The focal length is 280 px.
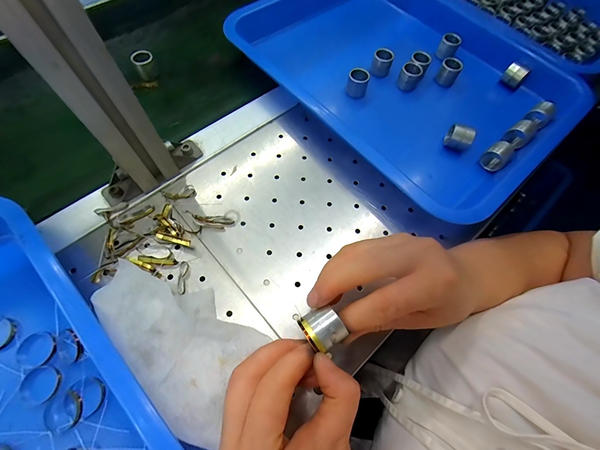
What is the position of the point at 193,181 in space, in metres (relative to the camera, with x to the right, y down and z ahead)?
(-0.110, -0.045, 0.291)

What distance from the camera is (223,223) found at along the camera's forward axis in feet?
0.89

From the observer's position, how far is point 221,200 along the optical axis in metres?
0.28

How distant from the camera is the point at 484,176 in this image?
12.33 inches

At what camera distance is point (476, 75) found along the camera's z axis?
0.41 metres

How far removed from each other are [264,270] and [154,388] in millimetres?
118

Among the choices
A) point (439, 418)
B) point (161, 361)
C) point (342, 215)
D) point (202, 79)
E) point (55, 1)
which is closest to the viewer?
point (55, 1)

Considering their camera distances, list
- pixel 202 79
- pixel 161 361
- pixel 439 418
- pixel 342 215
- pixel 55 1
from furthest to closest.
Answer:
pixel 202 79, pixel 342 215, pixel 161 361, pixel 439 418, pixel 55 1

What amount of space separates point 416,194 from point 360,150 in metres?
0.07

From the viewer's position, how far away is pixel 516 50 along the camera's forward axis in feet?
1.22

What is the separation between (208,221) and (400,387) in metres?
0.22

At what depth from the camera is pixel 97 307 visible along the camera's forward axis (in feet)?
0.71

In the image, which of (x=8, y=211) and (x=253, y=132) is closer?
(x=8, y=211)

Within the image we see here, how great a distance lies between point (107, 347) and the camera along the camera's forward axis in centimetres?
19.2

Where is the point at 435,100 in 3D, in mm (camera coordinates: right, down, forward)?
(184, -169, 380)

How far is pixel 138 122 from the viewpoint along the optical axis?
0.22 meters

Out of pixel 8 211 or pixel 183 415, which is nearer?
pixel 183 415

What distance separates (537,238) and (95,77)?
0.41 meters

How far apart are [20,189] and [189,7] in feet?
1.16

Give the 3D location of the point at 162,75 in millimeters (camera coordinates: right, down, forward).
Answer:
(-178, -193, 362)

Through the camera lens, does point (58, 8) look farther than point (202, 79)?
No

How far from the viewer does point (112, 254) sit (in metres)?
0.25

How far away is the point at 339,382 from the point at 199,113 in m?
0.32
